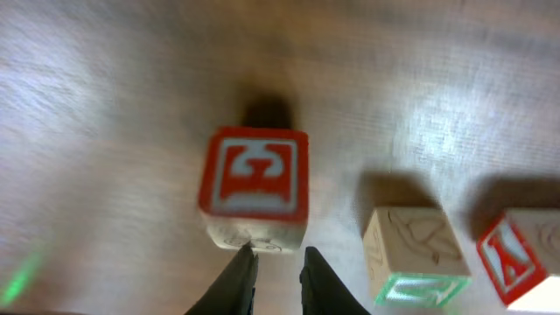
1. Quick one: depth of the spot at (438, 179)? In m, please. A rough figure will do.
Looks like 0.11 m.
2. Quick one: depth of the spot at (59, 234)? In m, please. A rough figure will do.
Looks like 0.15 m.
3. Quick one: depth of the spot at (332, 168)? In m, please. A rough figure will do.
Looks like 0.11 m.
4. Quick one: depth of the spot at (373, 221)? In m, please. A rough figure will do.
Looks like 0.12 m.
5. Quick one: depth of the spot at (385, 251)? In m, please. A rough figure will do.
Looks like 0.10 m.
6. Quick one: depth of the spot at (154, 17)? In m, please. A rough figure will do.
Looks like 0.07 m.
